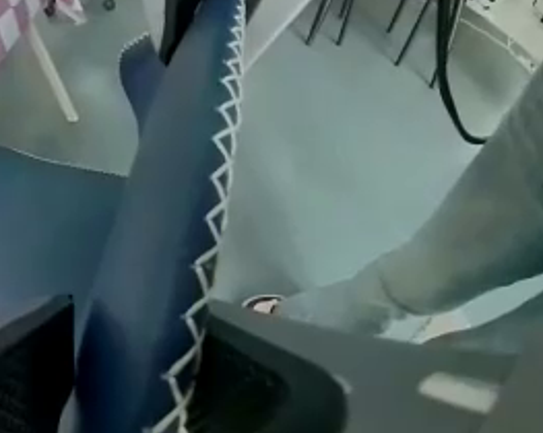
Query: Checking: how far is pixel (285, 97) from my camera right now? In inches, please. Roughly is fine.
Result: 52 inches.
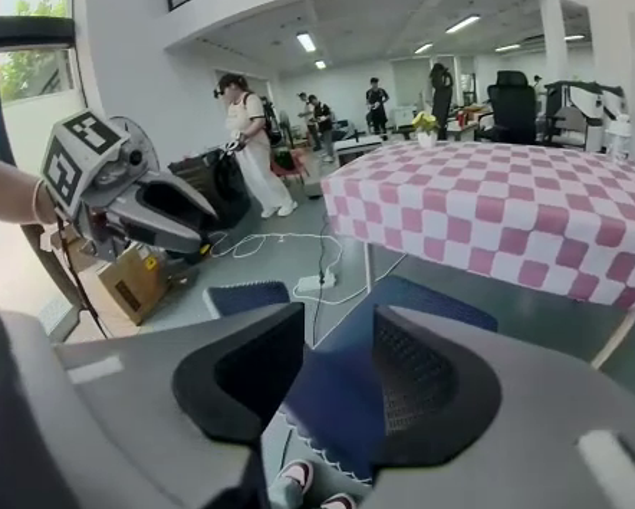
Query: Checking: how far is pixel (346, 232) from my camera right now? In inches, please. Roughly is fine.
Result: 33 inches.
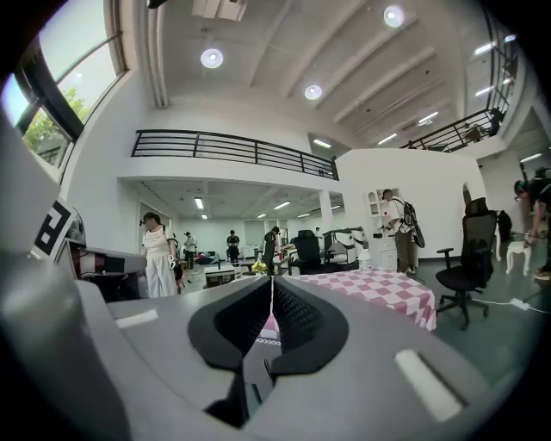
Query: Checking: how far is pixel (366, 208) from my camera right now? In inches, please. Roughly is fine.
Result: 109 inches.
